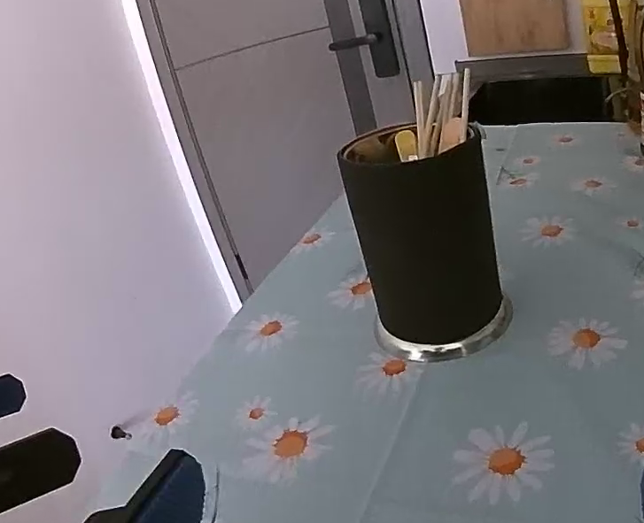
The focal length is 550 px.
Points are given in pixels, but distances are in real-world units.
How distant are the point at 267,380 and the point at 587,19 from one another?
111.7cm

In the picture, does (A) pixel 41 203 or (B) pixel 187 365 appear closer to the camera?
(A) pixel 41 203

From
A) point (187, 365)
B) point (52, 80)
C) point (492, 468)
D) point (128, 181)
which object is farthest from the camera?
point (187, 365)

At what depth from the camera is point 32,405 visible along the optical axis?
55.64 inches

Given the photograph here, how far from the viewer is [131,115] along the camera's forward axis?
1.730 m

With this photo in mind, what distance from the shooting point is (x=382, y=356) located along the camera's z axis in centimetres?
44.5

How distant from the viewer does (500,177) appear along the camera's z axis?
694 mm

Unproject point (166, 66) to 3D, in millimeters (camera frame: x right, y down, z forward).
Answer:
(-549, -662, 1728)

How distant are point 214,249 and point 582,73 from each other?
144.8 cm

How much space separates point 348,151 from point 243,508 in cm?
27.0

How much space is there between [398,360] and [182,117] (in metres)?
1.594

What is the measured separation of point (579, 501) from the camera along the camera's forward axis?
267 millimetres

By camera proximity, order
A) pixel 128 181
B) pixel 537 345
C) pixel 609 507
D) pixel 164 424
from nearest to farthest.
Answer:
pixel 609 507
pixel 537 345
pixel 164 424
pixel 128 181

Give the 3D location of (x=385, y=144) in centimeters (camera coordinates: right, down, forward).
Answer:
(5.0, -9.6, 43.8)

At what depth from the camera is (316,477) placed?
0.349m

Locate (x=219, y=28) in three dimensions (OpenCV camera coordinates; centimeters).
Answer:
(-34.4, -72.8, 158.6)

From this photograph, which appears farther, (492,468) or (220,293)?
(220,293)

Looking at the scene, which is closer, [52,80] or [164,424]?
[164,424]

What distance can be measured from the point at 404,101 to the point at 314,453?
1.265 meters

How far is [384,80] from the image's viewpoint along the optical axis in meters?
1.460

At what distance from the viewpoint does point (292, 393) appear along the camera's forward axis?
0.436m

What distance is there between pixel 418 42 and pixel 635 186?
0.927 metres

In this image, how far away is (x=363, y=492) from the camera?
1.069 feet
